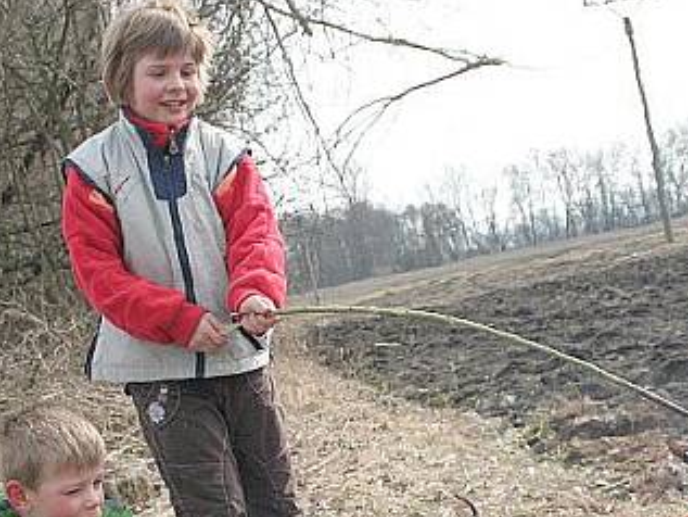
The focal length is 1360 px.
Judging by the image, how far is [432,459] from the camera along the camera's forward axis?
7.75m

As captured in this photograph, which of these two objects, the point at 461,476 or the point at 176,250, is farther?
the point at 461,476

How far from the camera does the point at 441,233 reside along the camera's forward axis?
75966 millimetres

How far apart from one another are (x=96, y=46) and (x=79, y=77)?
0.27 m

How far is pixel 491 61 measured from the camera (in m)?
8.19

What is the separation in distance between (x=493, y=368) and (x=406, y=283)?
34174 mm

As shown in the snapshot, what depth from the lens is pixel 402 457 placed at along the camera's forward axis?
7900mm

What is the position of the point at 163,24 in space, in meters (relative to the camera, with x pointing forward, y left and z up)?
(3.90, 0.51, 0.65)

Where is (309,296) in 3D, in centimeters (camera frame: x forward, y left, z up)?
(1699, 43, -48)

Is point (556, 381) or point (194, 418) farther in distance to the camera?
point (556, 381)

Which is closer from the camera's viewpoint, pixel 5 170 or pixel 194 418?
pixel 194 418

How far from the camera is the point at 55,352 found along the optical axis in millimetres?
9914

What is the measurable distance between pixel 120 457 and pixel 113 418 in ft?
2.44

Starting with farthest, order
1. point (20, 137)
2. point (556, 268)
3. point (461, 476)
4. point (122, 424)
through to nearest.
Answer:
point (556, 268)
point (20, 137)
point (122, 424)
point (461, 476)

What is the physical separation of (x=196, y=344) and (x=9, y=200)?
7255 millimetres

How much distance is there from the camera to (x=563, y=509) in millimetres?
6052

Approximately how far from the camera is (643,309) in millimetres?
14437

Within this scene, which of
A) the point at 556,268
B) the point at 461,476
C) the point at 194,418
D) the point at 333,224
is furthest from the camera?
the point at 556,268

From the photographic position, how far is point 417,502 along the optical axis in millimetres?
6613

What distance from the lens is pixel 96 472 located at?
3.32 meters

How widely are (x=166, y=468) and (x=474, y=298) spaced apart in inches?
758

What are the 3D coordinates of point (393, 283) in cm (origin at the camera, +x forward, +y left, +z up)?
(5030, -185, -94)

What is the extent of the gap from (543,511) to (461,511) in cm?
41
